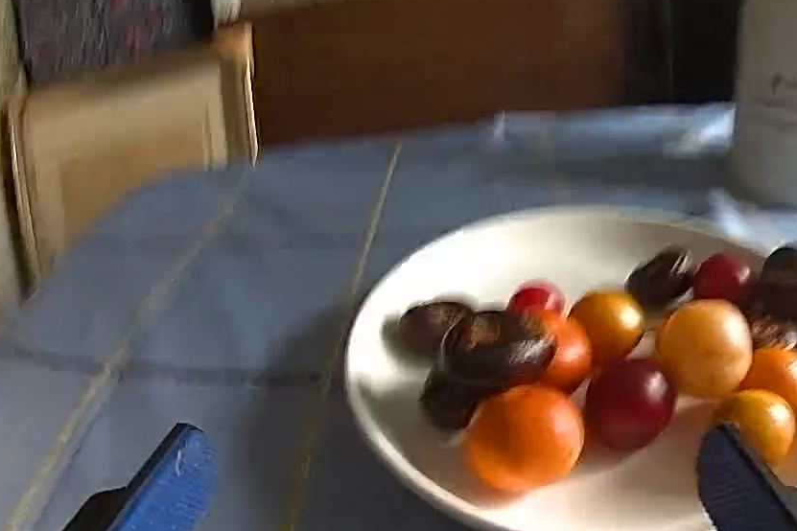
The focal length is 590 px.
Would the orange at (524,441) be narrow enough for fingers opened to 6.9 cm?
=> yes
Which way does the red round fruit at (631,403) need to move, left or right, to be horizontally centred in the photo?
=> left
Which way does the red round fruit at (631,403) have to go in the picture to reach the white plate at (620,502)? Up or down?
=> down
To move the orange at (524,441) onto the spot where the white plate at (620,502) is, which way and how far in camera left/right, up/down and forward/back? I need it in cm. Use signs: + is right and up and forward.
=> (+4.2, -3.1, +0.9)
